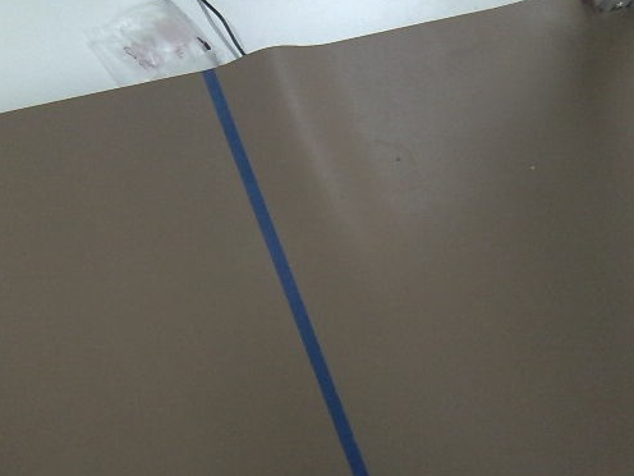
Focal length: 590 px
Find the distance between pixel (166, 92) and the camera. Answer in meters. Format: JSON
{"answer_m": 0.47}

How far is pixel (441, 378) from where the picture was taken? Answer in meters. Format: JSON
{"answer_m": 0.43}

depth of pixel (510, 294)
Answer in meters. Format: JSON
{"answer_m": 0.46}

Measure how far pixel (200, 190) and pixel (169, 323) are from each other. Answer in meters. Format: JSON
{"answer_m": 0.10}

Length of the straight line joining pixel (166, 92) and pixel (510, 294)? Answer in meters. Format: JSON
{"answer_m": 0.31}

